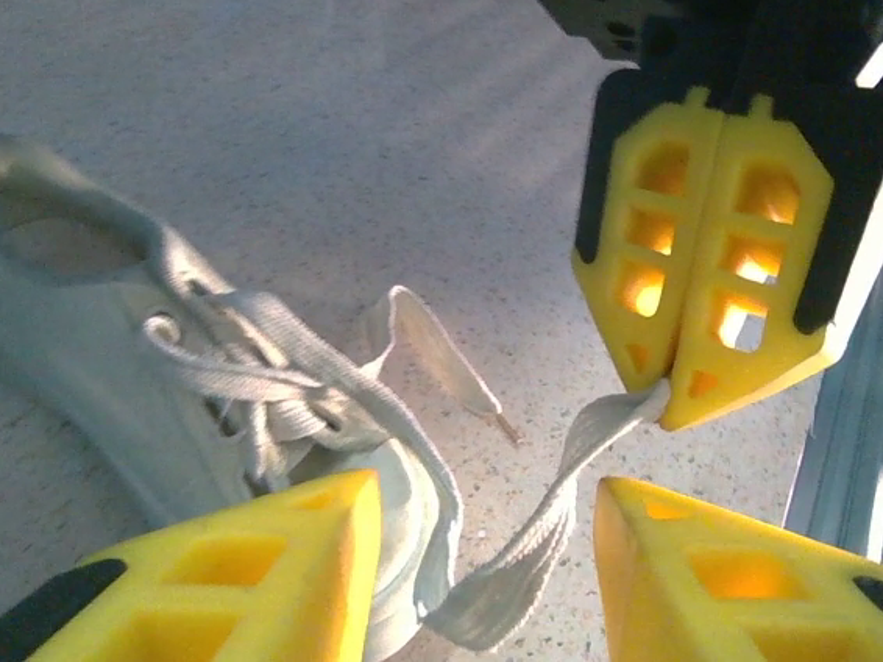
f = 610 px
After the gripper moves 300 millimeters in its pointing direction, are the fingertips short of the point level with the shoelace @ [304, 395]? nope
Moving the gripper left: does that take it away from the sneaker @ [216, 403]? nope
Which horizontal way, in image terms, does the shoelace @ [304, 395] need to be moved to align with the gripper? right
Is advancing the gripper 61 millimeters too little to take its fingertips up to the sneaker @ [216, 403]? yep
